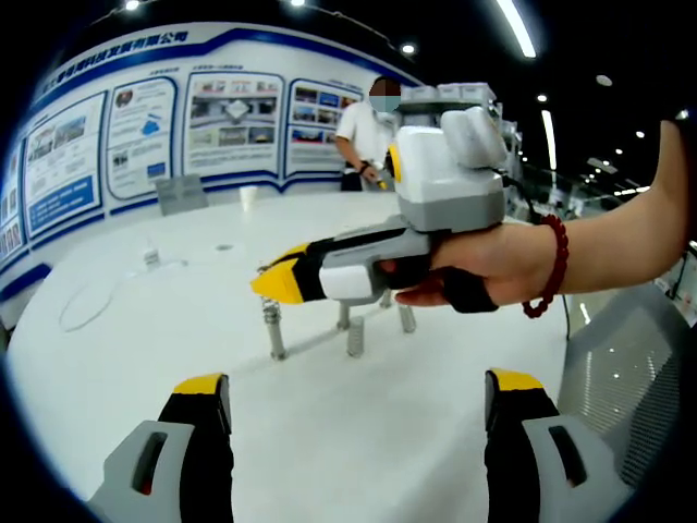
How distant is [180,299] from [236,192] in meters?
2.006

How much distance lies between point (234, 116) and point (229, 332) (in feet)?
7.117

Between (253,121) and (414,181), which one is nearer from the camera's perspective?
(414,181)

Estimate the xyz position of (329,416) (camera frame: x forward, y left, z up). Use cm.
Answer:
(15.7, 1.9, -12.0)

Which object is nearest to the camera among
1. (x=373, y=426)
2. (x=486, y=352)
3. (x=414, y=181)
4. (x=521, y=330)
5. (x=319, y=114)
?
(x=414, y=181)

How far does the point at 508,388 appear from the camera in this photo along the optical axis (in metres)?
0.074

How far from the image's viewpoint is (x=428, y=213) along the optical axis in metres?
0.118

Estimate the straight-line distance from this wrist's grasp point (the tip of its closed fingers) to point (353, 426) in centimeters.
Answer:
7.5

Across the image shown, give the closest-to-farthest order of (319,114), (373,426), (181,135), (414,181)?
1. (414,181)
2. (373,426)
3. (181,135)
4. (319,114)

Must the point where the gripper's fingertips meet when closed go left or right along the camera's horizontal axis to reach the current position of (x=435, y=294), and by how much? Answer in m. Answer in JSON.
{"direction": "right", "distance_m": 0.060}

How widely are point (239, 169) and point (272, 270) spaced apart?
2.169 meters

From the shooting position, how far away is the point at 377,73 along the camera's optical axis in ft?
7.370

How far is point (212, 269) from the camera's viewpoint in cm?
36.1

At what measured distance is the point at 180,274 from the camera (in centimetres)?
33.5

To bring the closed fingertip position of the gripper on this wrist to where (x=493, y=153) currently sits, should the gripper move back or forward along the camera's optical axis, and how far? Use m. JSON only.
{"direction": "back", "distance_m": 0.017}

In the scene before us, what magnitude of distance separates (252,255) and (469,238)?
0.406m

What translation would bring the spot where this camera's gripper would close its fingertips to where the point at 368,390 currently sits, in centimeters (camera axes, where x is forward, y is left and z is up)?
(6.8, -1.0, -5.1)

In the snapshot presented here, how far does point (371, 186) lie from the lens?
1.500 metres

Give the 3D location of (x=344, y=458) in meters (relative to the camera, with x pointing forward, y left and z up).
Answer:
(0.124, 0.006, -0.137)

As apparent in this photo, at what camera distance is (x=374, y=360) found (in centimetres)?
21.9

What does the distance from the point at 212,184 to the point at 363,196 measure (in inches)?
57.98

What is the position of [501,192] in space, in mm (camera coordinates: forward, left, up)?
(115, -91, 46)

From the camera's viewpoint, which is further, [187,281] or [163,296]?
[187,281]

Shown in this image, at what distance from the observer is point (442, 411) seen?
0.161 meters

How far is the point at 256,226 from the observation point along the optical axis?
611 mm

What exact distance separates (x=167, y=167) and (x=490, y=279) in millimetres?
2252

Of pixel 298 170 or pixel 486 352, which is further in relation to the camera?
pixel 298 170
